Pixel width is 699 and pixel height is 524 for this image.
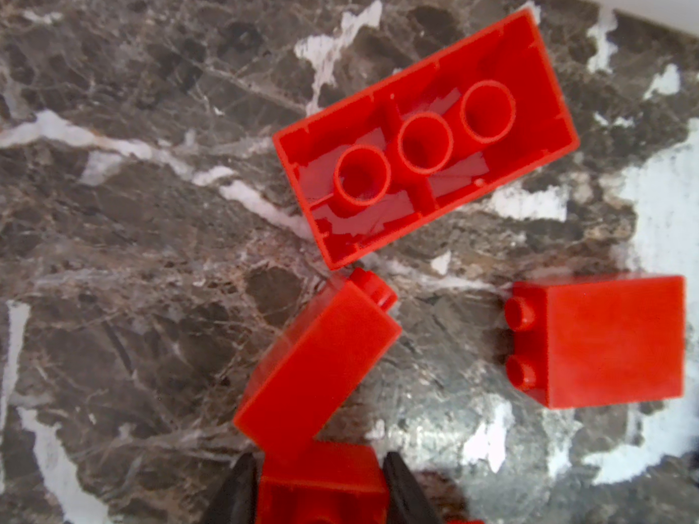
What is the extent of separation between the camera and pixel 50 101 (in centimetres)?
9.0

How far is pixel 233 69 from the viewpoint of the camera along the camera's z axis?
0.097 meters

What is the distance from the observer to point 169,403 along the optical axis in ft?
0.320

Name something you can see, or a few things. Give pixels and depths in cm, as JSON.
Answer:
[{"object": "upturned red brick", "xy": [425, 137], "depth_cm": 8.9}]

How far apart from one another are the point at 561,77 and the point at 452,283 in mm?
65

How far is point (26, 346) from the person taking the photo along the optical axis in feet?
0.299

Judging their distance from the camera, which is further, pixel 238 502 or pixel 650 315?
pixel 650 315

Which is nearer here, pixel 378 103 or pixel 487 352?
pixel 378 103

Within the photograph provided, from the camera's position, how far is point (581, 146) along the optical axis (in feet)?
0.365

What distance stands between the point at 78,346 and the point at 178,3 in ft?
0.317

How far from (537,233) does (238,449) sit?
0.362 ft

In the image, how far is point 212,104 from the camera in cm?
9.6

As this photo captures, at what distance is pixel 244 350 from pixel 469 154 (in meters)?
0.080

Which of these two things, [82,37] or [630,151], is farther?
[630,151]

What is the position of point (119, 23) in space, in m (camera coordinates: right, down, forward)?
(-0.065, -0.062, 0.092)

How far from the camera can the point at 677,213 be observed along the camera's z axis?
0.116 meters

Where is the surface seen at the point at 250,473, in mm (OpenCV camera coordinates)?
(-25, 49, 81)

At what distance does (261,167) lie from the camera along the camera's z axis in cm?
9.9
